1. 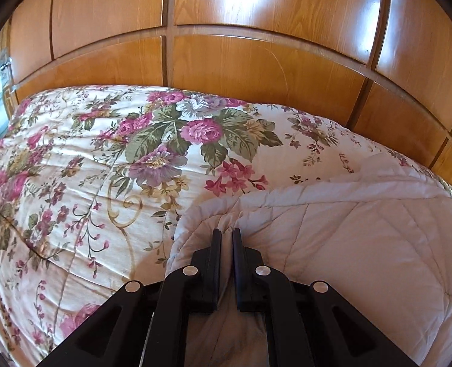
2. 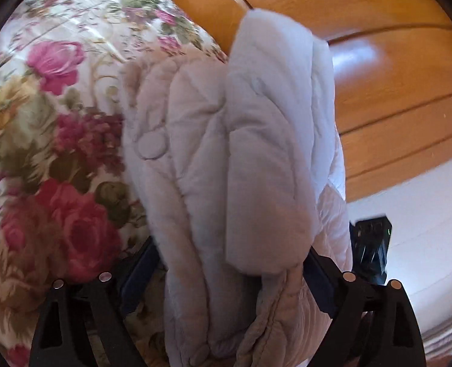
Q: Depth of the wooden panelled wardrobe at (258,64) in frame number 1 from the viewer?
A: approximately 274 mm
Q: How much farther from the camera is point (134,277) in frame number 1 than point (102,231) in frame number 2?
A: 25 mm
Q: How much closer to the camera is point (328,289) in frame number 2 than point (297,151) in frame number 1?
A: 142 mm
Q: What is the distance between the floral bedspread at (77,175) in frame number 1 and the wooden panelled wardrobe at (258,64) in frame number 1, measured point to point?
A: approximately 318 mm
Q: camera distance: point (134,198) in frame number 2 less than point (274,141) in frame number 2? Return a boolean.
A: false
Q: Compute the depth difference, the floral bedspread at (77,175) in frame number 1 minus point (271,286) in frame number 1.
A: approximately 95 mm
